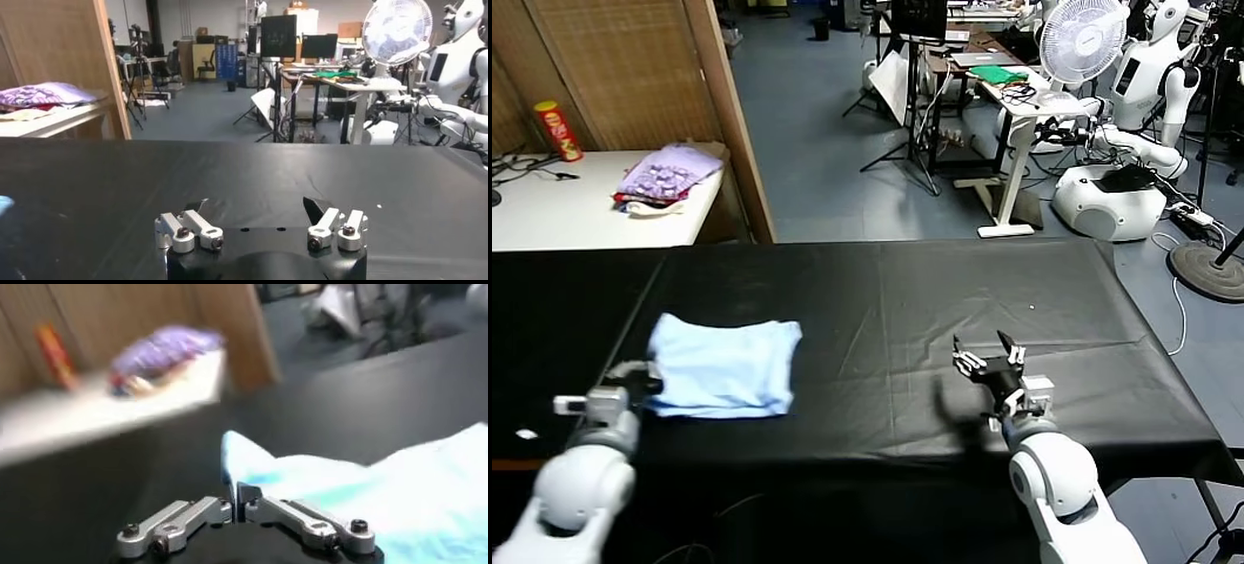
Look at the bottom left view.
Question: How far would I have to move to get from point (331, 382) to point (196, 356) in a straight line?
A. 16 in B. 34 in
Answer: A

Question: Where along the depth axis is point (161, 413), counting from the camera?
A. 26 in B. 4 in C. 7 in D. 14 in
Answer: A

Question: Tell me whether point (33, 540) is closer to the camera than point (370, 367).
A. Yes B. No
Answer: A

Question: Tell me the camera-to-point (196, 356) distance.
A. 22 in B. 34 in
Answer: B

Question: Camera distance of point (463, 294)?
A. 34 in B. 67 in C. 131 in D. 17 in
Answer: C

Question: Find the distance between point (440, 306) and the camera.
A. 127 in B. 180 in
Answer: A

